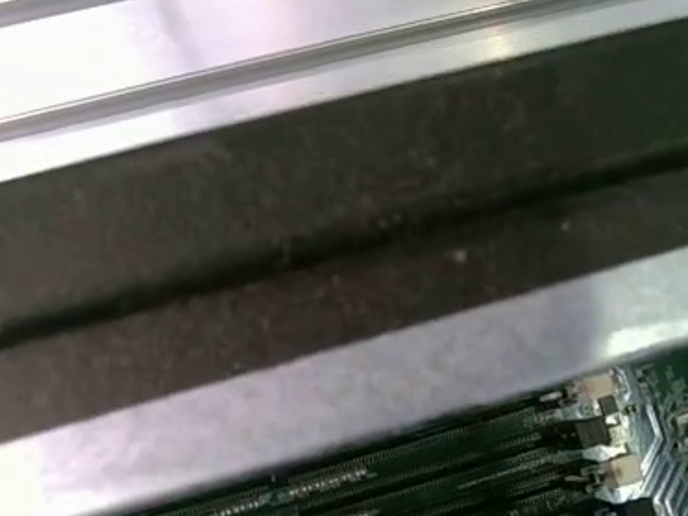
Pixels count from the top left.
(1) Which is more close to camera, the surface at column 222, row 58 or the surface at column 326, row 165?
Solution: the surface at column 326, row 165
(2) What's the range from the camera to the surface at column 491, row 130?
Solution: approximately 4.0 cm
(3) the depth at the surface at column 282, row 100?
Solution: approximately 22.6 cm
